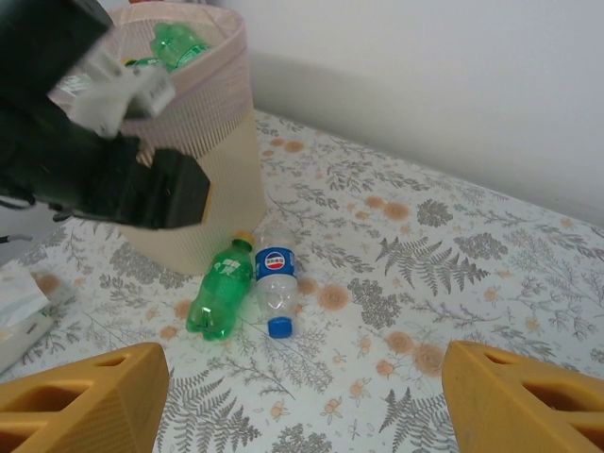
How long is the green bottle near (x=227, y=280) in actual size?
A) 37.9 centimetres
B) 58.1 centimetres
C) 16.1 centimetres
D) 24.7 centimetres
C) 16.1 centimetres
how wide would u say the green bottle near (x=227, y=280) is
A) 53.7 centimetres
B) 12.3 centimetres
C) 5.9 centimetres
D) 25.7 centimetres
C) 5.9 centimetres
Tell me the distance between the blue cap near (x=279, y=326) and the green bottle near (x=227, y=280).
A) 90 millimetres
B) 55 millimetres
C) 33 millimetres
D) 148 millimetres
A) 90 millimetres
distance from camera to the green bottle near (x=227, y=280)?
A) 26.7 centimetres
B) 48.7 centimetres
B) 48.7 centimetres
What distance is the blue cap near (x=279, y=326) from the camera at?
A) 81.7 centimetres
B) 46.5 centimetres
B) 46.5 centimetres
